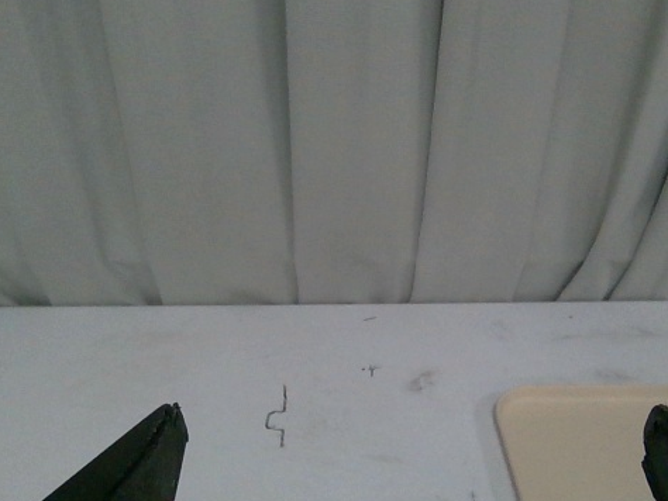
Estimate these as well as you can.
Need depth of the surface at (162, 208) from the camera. 20.0 inches
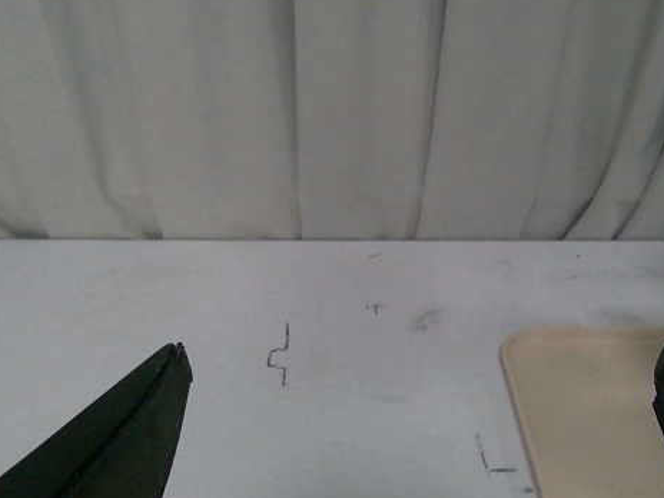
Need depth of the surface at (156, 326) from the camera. 19.2 inches
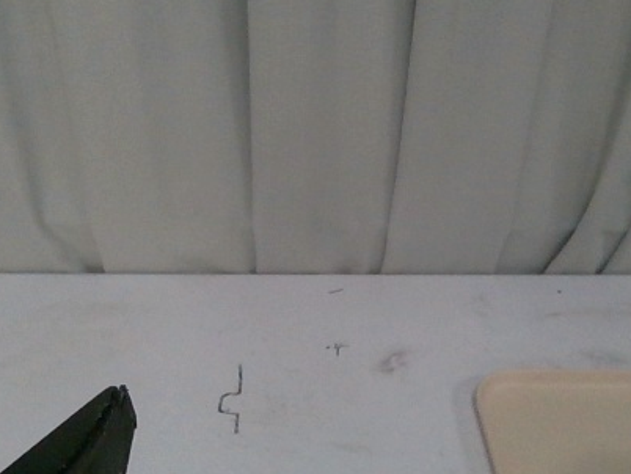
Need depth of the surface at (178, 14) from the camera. 17.3 inches
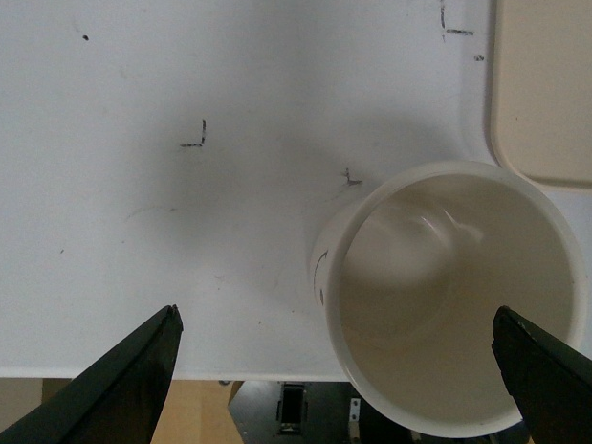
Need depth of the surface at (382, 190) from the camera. 4.9 inches
